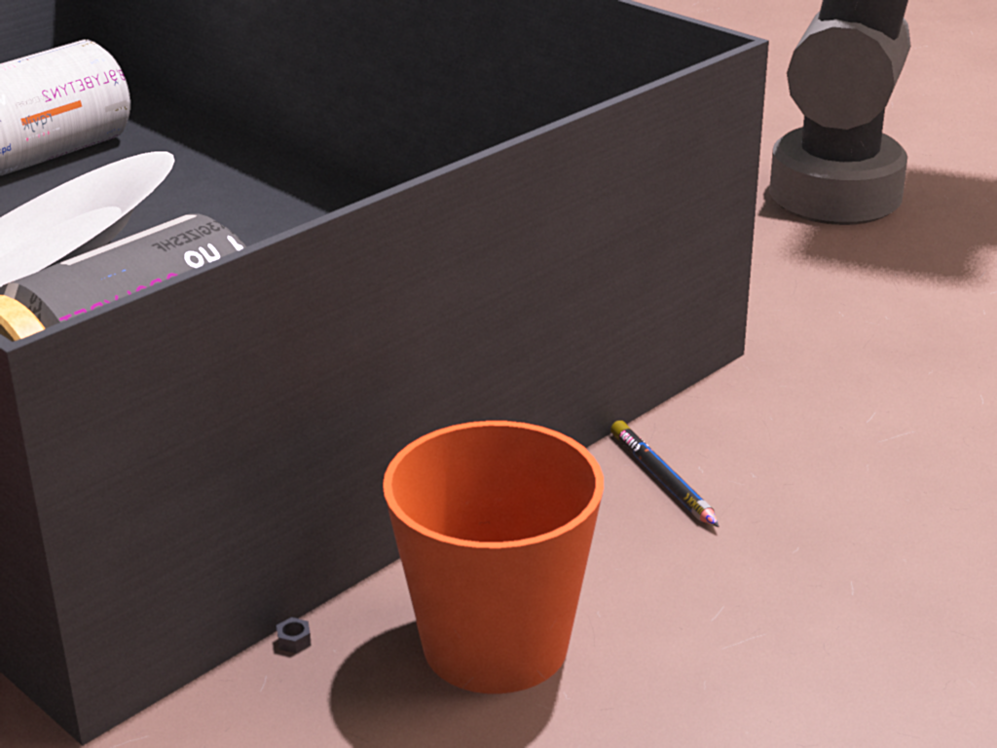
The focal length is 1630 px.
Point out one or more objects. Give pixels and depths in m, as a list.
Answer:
- cup (494, 588): 0.591 m

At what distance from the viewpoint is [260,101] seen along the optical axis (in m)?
1.07

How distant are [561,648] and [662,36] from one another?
32.4 cm

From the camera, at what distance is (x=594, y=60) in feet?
2.75

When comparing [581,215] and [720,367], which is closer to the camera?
[581,215]

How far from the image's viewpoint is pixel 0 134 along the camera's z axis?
3.294 ft

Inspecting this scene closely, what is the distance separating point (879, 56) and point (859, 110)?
3.5 centimetres

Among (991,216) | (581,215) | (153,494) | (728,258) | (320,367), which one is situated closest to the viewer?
(153,494)

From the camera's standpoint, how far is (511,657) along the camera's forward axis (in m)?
0.62

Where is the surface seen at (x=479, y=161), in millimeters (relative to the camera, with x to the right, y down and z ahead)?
(-8, -84, 646)

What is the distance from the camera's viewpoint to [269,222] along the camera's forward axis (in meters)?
0.98

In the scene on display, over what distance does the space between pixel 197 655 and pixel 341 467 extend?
0.09 meters

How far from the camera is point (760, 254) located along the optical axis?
0.94m

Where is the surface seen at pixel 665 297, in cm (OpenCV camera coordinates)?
(7.9, -3.6, 77.6)

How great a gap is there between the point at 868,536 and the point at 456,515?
0.19 metres

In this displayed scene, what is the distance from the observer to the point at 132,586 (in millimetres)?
596

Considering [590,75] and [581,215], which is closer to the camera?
[581,215]

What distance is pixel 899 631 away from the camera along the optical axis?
2.160ft
